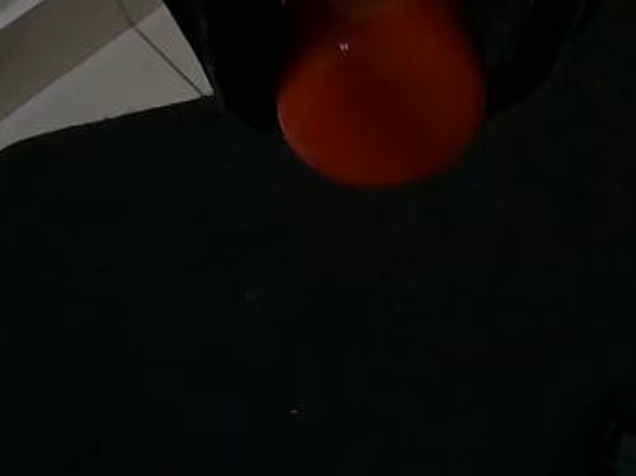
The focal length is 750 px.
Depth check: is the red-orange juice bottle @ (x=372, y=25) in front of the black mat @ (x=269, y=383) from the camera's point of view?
yes

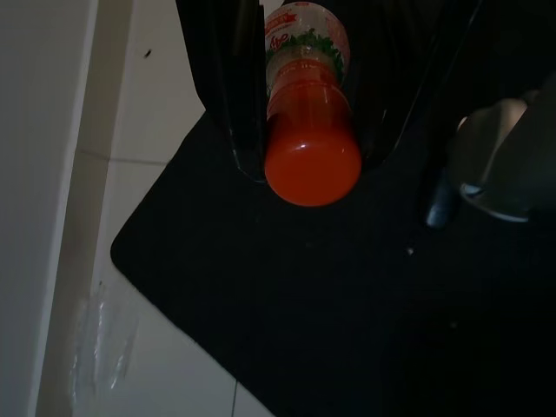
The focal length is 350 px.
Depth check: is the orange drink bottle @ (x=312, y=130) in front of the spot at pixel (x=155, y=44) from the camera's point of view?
yes

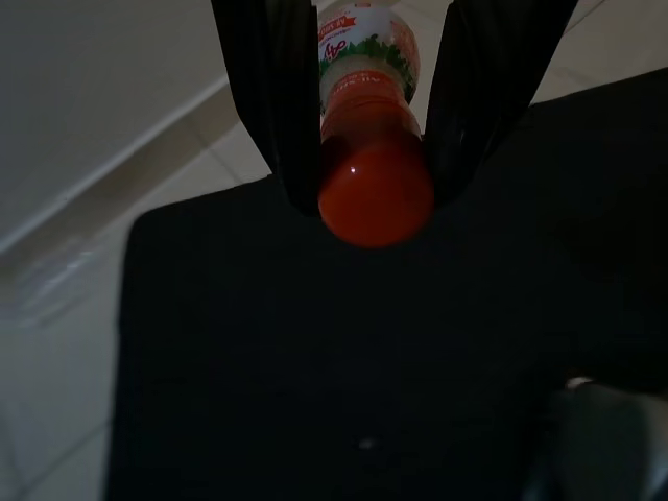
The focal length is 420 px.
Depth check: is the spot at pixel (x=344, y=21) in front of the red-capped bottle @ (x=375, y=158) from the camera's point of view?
no

